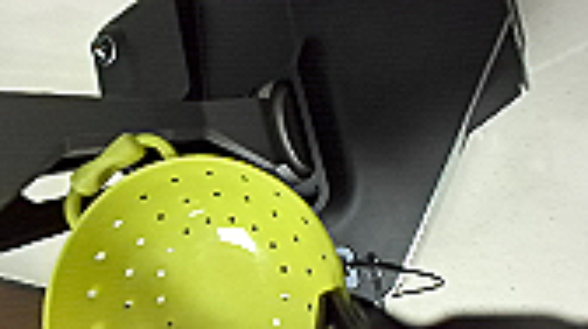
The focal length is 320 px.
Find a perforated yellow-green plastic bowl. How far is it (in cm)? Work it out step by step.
Position in the image: (197, 250)
Edge pixels: (71, 241), (327, 241)
Apparent span = 327 - 71 = 256 px
Actual span ≈ 12.3 cm
Distance = focal length × actual span / apparent span = 320 × 12.3 / 256 = 15.4 cm
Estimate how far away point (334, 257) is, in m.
0.14
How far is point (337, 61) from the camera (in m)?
0.39
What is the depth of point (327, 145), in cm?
39.3
